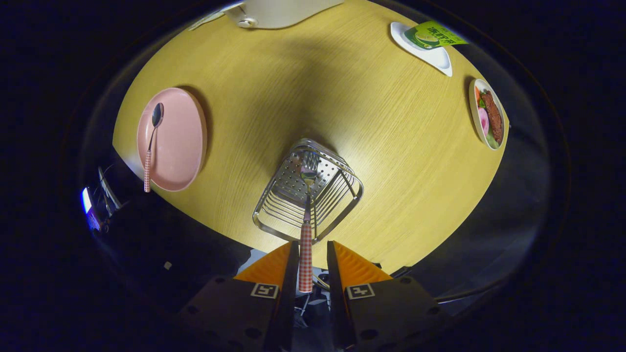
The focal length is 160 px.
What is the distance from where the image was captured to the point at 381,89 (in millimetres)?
177

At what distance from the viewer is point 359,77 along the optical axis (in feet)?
0.56

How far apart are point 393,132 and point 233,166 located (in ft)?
0.81

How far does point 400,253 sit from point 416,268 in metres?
0.16

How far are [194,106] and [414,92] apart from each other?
339 millimetres

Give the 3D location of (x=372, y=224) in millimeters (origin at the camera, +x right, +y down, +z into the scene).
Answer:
(102, 89, 275)

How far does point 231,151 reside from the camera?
21.3cm

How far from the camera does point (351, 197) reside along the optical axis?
244 mm

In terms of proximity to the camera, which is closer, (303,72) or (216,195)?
(303,72)

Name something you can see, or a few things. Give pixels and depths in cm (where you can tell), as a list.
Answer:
- pink plate (178, 142)
- spoon (147, 164)
- fork (305, 244): 13.5 cm
- wire cutlery holder (343, 208)
- round wooden table (391, 136): 20.7 cm
- green packet (428, 41)

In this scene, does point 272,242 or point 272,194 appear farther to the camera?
point 272,242

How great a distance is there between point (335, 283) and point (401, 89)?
274 millimetres

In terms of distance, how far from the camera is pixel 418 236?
0.30 meters

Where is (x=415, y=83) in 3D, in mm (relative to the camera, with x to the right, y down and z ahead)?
(155, -178, 167)

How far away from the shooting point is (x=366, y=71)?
6.51 inches

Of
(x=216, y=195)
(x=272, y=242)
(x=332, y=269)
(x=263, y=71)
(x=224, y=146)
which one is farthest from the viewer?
(x=272, y=242)

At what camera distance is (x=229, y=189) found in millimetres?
237

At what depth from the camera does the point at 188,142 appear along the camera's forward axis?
0.635 ft
